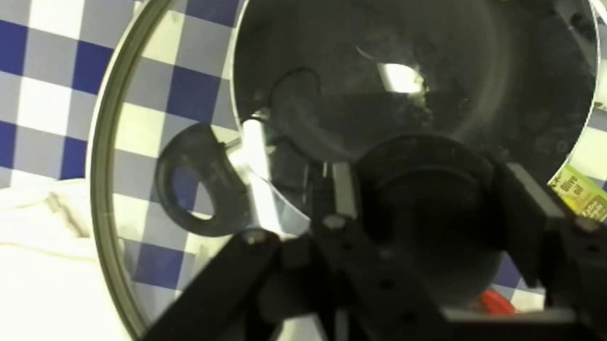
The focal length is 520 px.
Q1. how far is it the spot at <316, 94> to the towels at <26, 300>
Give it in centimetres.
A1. 40.0 centimetres

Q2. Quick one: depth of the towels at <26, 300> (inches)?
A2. 18.9 inches

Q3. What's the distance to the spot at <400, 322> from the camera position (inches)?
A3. 3.5 inches

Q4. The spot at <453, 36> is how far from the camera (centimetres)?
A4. 19.8 centimetres

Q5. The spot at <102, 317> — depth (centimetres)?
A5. 48.5 centimetres

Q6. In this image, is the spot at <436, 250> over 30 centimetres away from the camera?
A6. no

